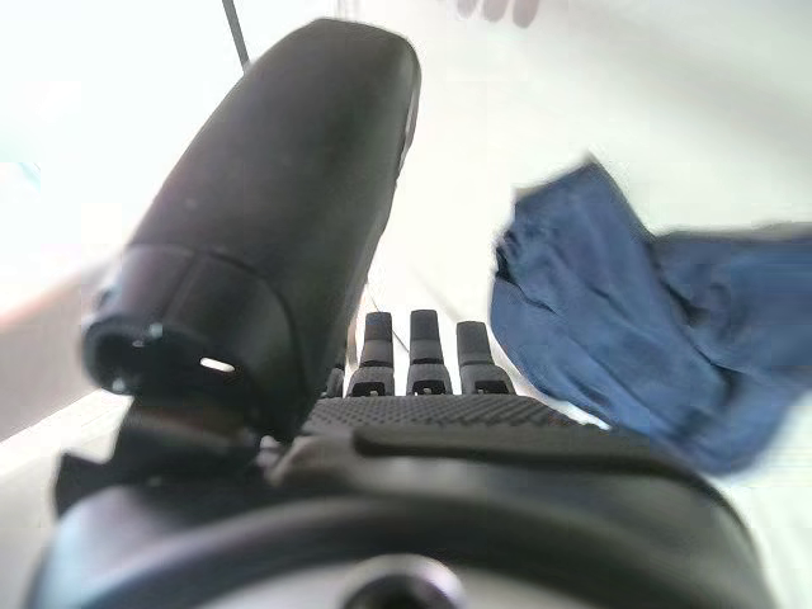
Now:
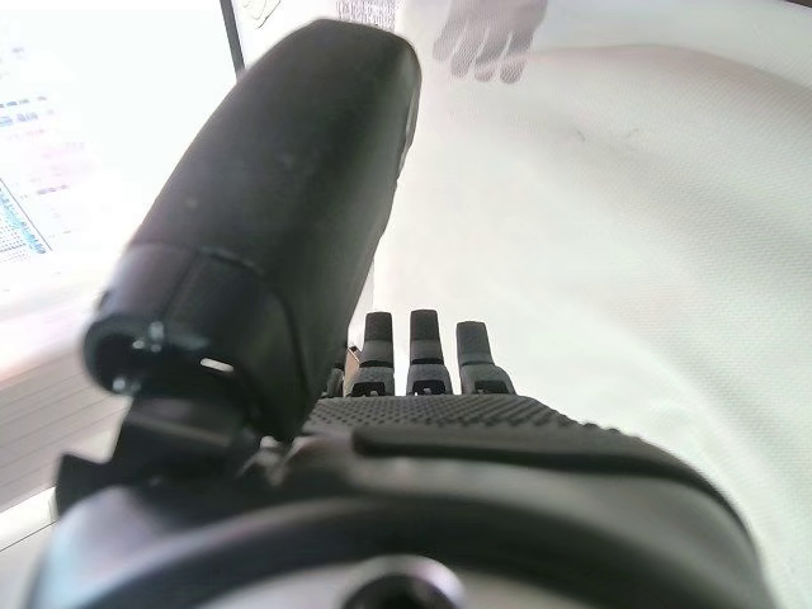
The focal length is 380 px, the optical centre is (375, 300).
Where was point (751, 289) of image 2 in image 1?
[720, 155]
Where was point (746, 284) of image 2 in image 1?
[715, 150]
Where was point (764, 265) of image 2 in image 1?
[734, 129]
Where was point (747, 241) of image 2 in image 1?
[720, 105]
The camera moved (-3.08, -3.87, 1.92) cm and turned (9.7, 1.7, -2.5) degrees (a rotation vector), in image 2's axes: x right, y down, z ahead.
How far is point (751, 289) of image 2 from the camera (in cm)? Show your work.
In image 1: (720, 155)
Lens distortion: small
With the camera's turn undone = (720, 155) rotated by (-9.7, -1.7, 2.5) degrees = (690, 241)
Disparity in x = 690 - 751 = -61 px
Pixels from centre = 690 - 375 = 315 px
Depth = (focal length * move right - pixels from centre * move ahead) / disparity = (380 * (-3.08) - 315 * 1.92) / (-61) = (-1170.4 - 604.8) / (-61) = -1775.2 / (-61) = 29.1 cm
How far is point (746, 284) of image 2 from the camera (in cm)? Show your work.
In image 1: (715, 150)
Lens distortion: small
With the camera's turn undone = (715, 150) rotated by (-9.7, -1.7, 2.5) degrees = (685, 236)
Disparity in x = 685 - 746 = -61 px
Pixels from centre = 685 - 375 = 310 px
Depth = (focal length * move right - pixels from centre * move ahead) / disparity = (380 * (-3.08) - 310 * 1.92) / (-61) = (-1170.4 - 595.2) / (-61) = -1765.6 / (-61) = 28.9 cm
